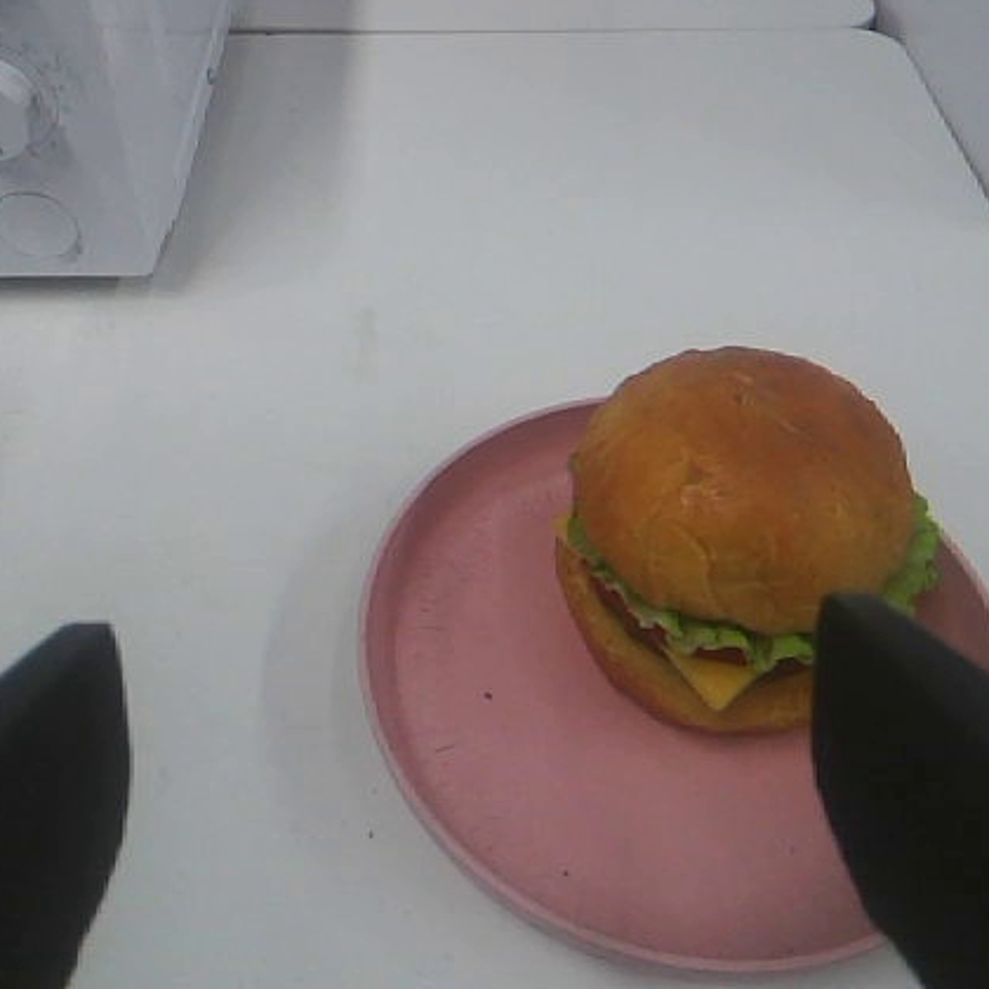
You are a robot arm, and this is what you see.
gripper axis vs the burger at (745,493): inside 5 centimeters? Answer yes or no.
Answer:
no
